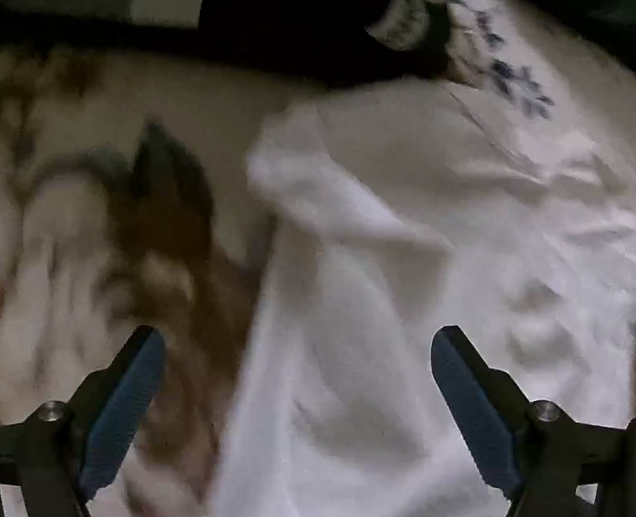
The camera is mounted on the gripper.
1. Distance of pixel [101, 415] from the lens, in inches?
2.8 in
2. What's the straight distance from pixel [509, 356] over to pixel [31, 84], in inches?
12.9 in
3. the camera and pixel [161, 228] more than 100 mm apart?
yes
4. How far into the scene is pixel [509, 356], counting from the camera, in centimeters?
22.7 cm
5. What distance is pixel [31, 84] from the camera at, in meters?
0.157 m
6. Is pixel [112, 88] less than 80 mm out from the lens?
no
